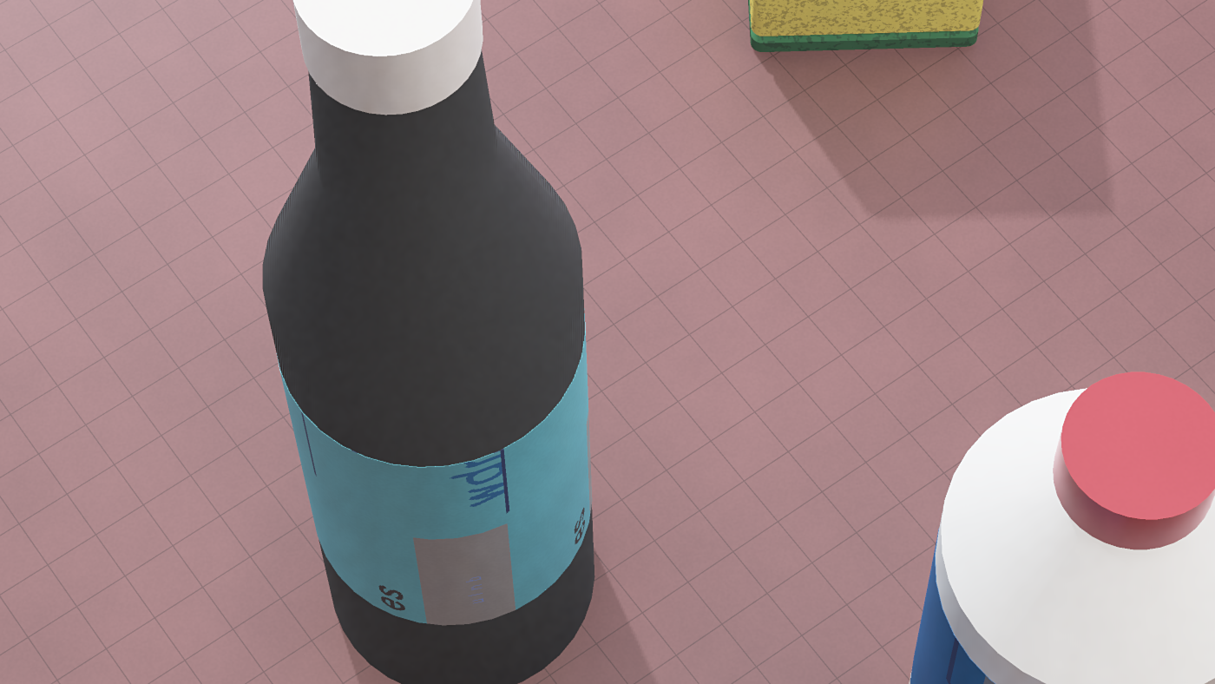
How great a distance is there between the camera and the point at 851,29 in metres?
0.749

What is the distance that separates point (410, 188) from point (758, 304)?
220 millimetres

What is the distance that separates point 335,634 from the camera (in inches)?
26.94

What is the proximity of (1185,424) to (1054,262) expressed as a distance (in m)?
0.176

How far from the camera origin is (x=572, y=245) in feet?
1.858

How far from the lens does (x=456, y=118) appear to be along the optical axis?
0.506m

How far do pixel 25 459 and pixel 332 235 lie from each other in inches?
7.76

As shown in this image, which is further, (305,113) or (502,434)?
(305,113)

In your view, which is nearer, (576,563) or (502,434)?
(502,434)

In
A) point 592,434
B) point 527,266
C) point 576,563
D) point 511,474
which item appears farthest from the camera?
point 592,434

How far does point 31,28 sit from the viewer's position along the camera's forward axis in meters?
0.764

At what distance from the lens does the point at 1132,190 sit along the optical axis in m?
0.737

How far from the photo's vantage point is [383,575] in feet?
2.054

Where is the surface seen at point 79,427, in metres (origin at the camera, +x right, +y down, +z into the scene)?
(-0.123, 0.020, 0.710)

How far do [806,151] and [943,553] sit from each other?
179mm

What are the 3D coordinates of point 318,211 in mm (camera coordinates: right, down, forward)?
(-51, -23, 536)

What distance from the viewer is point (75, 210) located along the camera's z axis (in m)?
0.738

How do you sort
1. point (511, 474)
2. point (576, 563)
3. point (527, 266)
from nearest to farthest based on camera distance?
point (527, 266)
point (511, 474)
point (576, 563)

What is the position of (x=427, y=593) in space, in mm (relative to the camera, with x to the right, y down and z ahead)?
(-37, 52, 628)

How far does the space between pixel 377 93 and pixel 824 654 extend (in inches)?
9.27

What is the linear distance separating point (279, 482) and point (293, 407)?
0.118m

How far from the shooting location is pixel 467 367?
55.1 cm

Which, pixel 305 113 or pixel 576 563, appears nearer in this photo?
pixel 576 563
